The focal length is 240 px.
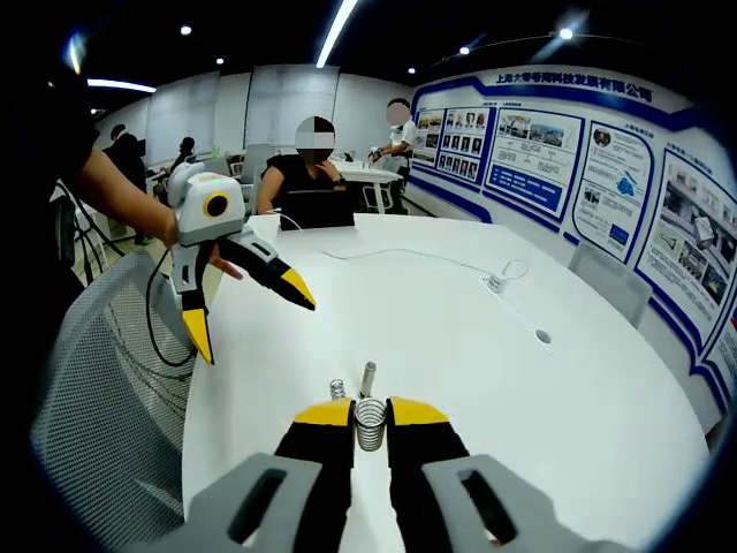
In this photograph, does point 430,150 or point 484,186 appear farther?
point 430,150

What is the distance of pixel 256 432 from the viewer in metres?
0.202

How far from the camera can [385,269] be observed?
53.8cm

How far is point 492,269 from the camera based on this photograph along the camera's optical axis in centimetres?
62.2

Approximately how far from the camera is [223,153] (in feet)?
11.052

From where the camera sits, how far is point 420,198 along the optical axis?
412.5cm

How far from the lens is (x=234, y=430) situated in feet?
0.643

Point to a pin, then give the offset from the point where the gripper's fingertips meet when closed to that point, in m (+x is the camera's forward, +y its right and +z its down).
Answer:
(369, 378), offset (0.119, -0.008, 0.036)

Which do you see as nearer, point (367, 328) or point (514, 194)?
point (367, 328)

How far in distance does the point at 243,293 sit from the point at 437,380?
354mm

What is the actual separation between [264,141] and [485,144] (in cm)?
369.6

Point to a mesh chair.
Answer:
(103, 391)

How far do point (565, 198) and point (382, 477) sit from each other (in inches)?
95.29

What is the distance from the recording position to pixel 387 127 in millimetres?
4066

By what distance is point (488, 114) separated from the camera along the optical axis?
220.0 centimetres

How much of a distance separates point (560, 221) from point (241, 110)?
16.501 feet

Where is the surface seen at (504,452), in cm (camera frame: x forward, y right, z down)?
(20.6, 15.7, 19.7)

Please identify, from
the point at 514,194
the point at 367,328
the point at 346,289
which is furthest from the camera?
the point at 514,194

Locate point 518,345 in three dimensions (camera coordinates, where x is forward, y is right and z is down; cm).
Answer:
(37.0, 26.2, 10.6)
